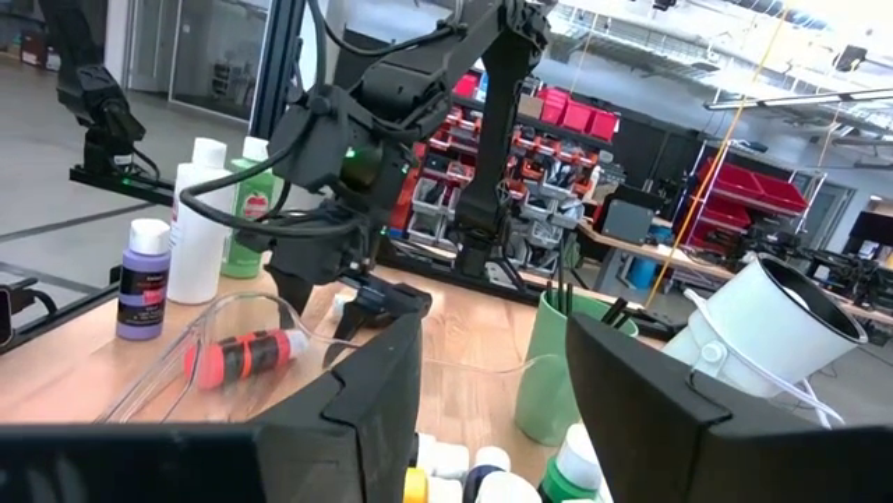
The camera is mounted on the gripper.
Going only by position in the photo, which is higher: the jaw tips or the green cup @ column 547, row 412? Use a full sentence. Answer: In the photo, the jaw tips appear higher than the green cup @ column 547, row 412.
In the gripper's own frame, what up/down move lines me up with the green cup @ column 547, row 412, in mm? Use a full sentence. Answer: The up/down offset of the green cup @ column 547, row 412 from the tool axis, in the gripper frame, is 206 mm down.
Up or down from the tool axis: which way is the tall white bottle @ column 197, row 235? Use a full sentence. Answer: To aim directly at the tall white bottle @ column 197, row 235, the end effector must shift, in its own frame, down.
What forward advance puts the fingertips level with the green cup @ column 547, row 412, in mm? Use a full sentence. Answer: The approach depth from the fingertips to the green cup @ column 547, row 412 is about 219 mm.
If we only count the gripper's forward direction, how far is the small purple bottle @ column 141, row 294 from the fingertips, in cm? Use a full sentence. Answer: Only counting the approach direction, the small purple bottle @ column 141, row 294 is forward of the fingertip plane by 23.4 cm.
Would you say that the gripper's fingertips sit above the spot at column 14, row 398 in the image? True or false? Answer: True.
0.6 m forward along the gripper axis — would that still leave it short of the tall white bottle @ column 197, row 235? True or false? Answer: false
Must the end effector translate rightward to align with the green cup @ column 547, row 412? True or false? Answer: true
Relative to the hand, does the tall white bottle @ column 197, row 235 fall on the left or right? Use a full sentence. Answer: To reach the tall white bottle @ column 197, row 235, the hand has to go left.
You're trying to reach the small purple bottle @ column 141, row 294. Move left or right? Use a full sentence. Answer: From the hand's current position, the small purple bottle @ column 141, row 294 is to the left.
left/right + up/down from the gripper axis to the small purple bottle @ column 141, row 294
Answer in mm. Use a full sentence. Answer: The in-plane displacement from the gripper axis to the small purple bottle @ column 141, row 294 amounts to 260 mm left and 102 mm down.
